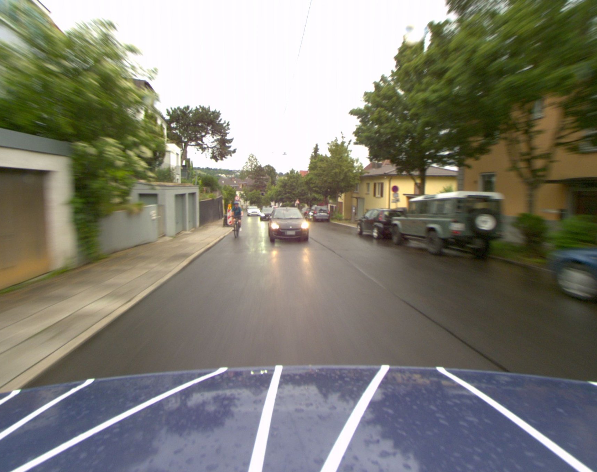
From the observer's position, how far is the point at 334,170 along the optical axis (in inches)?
1224

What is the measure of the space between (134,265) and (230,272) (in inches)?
108

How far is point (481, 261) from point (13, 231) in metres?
12.0

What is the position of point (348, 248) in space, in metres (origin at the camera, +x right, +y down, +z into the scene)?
(1.86, 0.42, 12.11)

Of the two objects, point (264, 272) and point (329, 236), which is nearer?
point (264, 272)

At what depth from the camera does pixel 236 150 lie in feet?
128

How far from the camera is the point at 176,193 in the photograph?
15645mm

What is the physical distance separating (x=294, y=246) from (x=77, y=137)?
788cm

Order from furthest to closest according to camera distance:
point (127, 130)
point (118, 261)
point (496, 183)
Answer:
point (496, 183) > point (118, 261) > point (127, 130)

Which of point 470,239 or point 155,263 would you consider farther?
point 470,239

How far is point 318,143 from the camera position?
2470 inches

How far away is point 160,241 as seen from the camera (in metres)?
13.5

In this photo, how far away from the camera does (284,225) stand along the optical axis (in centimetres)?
1308

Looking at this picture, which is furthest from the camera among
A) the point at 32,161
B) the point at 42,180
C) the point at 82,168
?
the point at 82,168

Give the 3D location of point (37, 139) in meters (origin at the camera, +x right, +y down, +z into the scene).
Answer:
(-5.79, -2.14, 6.47)

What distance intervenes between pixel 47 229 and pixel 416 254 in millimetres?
10491

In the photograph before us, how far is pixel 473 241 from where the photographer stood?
9.33m

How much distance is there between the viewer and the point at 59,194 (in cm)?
657

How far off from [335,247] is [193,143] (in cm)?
3468

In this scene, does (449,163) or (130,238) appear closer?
(130,238)

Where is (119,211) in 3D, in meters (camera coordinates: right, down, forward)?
(-5.76, -0.79, 9.72)

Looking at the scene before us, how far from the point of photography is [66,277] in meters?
6.89

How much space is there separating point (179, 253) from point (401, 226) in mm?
8382
